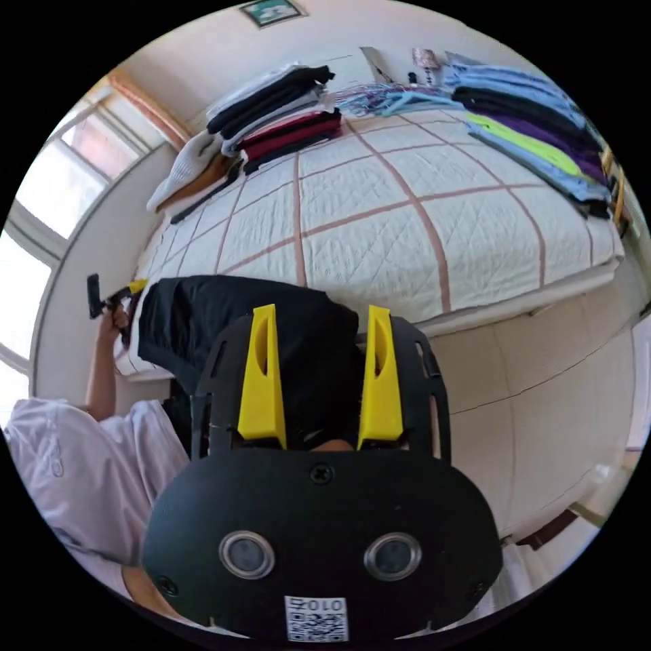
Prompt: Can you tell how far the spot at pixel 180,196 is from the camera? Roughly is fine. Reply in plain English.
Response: 505mm.

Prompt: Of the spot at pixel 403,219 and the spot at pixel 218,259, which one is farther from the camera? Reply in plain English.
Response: Probably the spot at pixel 218,259.

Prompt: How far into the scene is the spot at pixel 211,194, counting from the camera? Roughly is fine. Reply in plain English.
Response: Somewhere near 549mm.

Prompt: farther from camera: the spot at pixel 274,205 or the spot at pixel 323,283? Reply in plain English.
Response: The spot at pixel 274,205 lies farther out.

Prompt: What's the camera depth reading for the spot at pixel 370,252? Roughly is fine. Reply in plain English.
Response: 244mm.

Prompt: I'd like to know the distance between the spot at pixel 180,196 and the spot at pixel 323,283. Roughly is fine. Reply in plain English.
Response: I get 776mm.

